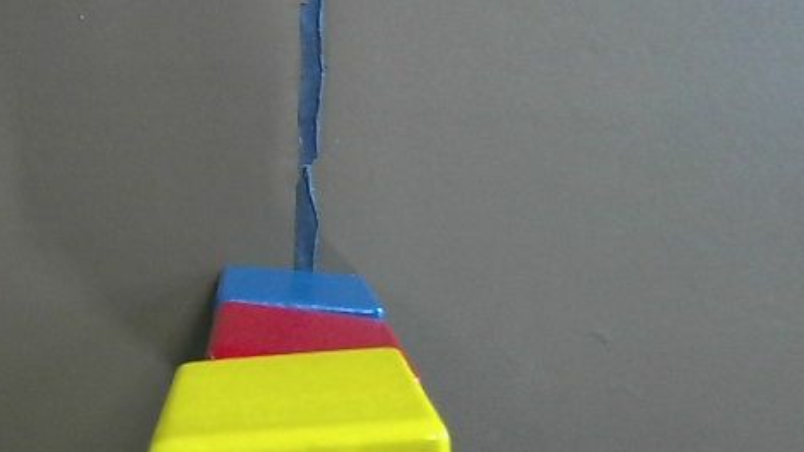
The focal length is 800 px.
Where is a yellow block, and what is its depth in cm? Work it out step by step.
Pixel: (315, 435)
Edge pixels: (156, 434), (447, 434)
Size in the image = 447 - 156 = 291 px
Real size ~ 5.1 cm
Depth = focal length * real size / size in the image = 800 * 5.1 / 291 = 14.0 cm
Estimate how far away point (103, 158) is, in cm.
27.8
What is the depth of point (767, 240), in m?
0.29
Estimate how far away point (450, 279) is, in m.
0.28
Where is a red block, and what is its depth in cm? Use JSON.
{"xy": [247, 331], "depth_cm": 21.8}
